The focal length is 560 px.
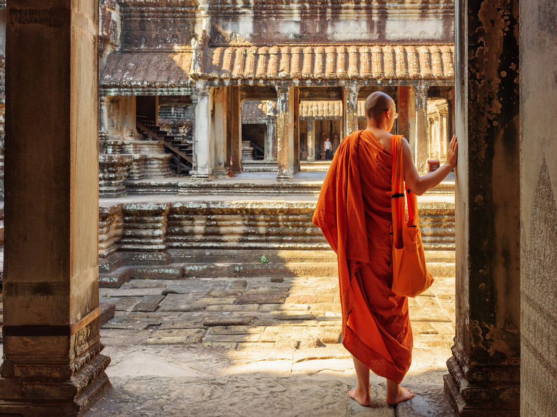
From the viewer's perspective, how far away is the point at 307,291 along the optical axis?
19.9 ft

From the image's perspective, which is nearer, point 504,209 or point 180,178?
point 504,209

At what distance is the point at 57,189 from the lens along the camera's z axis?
2.66 m

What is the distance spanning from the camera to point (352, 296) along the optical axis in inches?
110

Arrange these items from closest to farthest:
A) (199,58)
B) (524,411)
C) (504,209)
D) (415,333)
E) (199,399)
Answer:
(524,411) → (504,209) → (199,399) → (415,333) → (199,58)

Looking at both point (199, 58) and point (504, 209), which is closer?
point (504, 209)

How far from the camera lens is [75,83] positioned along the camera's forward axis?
8.92 feet

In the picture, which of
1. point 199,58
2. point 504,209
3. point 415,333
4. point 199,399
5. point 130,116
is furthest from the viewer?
point 130,116

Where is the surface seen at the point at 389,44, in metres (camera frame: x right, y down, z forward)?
(2.15, -3.18, 10.91)

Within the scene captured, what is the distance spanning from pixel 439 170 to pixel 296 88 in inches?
414

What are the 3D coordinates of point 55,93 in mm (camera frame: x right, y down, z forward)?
(-1064, -551, 2660)

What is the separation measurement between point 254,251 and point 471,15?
4.89 metres

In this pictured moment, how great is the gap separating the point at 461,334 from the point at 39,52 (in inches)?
97.4

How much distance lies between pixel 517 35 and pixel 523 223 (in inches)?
54.6

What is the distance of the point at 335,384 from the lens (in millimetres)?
3299

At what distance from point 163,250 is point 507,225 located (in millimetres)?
5137

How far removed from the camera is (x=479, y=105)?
260 centimetres

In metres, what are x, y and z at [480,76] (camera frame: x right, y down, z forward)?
(0.93, -0.61, 2.60)

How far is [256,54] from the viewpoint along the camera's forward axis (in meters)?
10.6

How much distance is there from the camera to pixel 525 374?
155 cm

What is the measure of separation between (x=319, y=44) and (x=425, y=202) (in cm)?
509

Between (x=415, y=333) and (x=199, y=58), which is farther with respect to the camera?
(x=199, y=58)

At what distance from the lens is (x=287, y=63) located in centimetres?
1027
